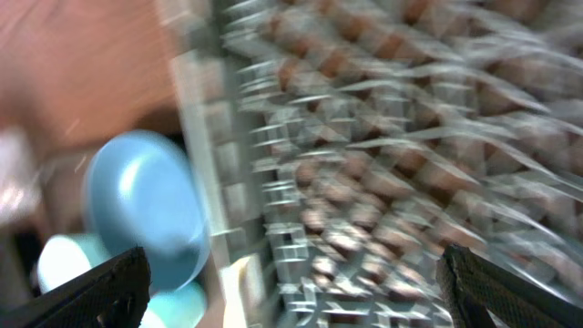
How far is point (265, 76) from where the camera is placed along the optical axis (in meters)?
0.318

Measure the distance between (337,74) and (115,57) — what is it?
322 mm

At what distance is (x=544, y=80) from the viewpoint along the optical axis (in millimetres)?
225

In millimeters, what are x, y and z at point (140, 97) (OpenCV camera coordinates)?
(-203, -89, 404)

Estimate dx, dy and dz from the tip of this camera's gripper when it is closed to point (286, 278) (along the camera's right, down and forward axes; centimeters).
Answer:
(-0.2, 9.9, 24.6)

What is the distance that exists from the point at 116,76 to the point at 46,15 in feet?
0.567

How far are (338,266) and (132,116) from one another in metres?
0.339

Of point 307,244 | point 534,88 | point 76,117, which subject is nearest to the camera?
point 534,88

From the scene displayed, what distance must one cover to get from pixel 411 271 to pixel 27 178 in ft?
2.079

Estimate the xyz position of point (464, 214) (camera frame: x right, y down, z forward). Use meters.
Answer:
(0.157, 0.047, 0.263)

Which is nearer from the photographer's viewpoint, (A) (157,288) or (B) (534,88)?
(B) (534,88)

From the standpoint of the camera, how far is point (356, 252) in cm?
31.1

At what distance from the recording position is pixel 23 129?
51.7 cm

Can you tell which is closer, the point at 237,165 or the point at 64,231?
the point at 237,165

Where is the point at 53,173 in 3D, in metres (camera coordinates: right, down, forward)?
(-0.398, 0.019, 0.495)

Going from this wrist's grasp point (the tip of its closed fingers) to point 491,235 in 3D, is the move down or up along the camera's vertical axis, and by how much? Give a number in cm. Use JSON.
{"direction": "down", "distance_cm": 2.9}

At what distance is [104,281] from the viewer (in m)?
0.074

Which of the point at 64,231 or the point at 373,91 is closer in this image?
the point at 373,91

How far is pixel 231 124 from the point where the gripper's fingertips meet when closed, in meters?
0.212

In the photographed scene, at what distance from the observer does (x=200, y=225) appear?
38.8cm

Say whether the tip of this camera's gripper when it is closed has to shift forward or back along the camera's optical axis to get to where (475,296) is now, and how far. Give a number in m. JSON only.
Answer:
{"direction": "back", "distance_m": 0.022}

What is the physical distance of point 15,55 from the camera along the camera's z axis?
0.495m

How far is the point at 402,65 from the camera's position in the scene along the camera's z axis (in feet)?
0.869

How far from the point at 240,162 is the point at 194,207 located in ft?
0.450

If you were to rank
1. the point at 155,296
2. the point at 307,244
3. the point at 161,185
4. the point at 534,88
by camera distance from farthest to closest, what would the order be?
the point at 161,185
the point at 155,296
the point at 307,244
the point at 534,88

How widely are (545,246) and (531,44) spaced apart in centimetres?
16.3

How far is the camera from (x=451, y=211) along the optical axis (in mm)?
267
